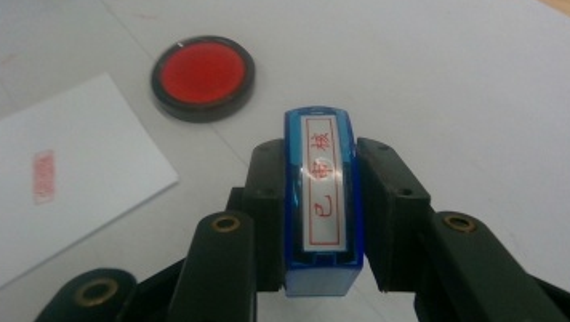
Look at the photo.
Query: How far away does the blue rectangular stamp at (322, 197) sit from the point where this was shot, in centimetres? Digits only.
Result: 8.6
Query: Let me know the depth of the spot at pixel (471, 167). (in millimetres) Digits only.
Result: 212
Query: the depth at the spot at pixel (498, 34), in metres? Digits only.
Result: 0.273
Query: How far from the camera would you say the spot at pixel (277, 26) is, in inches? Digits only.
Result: 10.8
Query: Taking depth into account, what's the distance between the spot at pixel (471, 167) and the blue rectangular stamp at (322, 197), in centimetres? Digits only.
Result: 16.4
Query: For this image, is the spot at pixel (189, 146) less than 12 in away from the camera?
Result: Yep.
